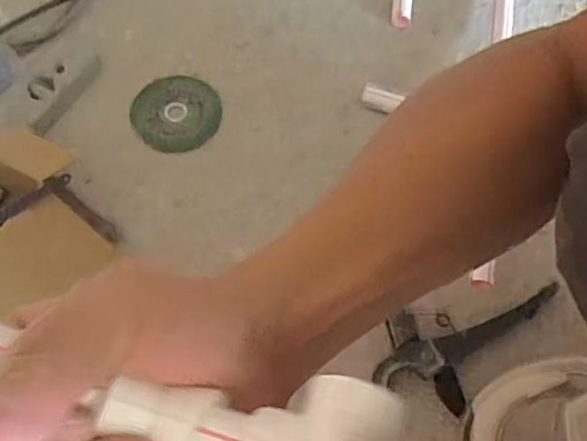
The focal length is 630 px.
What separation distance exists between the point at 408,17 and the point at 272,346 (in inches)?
22.46

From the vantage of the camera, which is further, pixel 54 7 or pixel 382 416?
pixel 54 7

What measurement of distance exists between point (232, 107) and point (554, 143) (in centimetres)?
41.5

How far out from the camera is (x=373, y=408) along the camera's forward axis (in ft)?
0.608

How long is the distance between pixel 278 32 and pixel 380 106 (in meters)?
0.142

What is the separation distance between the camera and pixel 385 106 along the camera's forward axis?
665 mm

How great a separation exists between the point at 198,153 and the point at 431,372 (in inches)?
12.06

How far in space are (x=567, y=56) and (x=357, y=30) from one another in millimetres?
430

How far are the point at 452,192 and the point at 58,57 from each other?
50.5 centimetres

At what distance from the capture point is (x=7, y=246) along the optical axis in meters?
0.490

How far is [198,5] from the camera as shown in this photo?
698mm

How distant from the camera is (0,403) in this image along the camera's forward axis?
0.532 feet

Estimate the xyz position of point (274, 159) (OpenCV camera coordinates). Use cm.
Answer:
(-2.0, -6.2, 64.3)

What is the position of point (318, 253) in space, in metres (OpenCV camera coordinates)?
(0.010, 0.013, 0.253)

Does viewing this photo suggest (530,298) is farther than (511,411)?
Yes

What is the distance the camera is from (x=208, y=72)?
0.671m

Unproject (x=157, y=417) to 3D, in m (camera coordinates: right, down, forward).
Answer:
(-0.043, 0.063, 0.195)

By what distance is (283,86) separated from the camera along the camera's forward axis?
2.203ft

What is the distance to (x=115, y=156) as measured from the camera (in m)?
0.625

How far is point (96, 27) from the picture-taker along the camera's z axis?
0.662 meters

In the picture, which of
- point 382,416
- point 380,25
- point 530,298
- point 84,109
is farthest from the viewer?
point 380,25

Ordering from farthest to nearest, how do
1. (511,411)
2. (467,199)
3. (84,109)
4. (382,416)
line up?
1. (84,109)
2. (511,411)
3. (467,199)
4. (382,416)

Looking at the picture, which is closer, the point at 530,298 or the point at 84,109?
the point at 530,298
